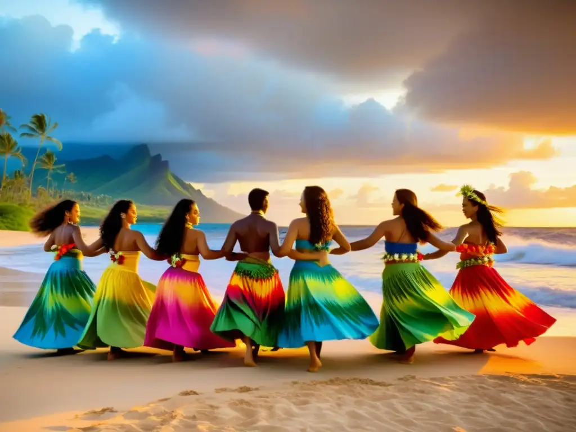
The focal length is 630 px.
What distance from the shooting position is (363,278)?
19.8 m

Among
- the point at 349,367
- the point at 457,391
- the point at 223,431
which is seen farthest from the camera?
the point at 349,367

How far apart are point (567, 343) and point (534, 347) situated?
644 millimetres

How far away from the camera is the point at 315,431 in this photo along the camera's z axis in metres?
4.54

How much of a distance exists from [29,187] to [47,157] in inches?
144

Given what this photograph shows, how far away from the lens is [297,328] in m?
6.45

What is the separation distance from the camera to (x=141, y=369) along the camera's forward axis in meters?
6.49

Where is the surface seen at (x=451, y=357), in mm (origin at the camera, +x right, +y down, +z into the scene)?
(1897, 1637, 7312)

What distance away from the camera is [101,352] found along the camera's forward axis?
753 cm

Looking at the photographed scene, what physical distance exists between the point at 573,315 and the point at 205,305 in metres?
8.19

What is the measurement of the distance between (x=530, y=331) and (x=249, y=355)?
3162 mm

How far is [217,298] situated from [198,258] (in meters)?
6.87

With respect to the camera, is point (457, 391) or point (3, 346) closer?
point (457, 391)

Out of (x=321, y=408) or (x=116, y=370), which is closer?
(x=321, y=408)

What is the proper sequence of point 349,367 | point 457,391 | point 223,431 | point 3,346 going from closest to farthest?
point 223,431
point 457,391
point 349,367
point 3,346

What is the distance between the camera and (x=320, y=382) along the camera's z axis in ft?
19.4

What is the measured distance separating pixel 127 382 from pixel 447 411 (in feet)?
9.54

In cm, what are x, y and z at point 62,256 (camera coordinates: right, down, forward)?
(-265, 48, 744)

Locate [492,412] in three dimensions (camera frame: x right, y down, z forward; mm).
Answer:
(1635, 1568, 5055)

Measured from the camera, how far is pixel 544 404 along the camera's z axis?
5254mm

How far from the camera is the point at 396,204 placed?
687 centimetres

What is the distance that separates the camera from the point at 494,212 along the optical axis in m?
7.66

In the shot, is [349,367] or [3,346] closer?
[349,367]
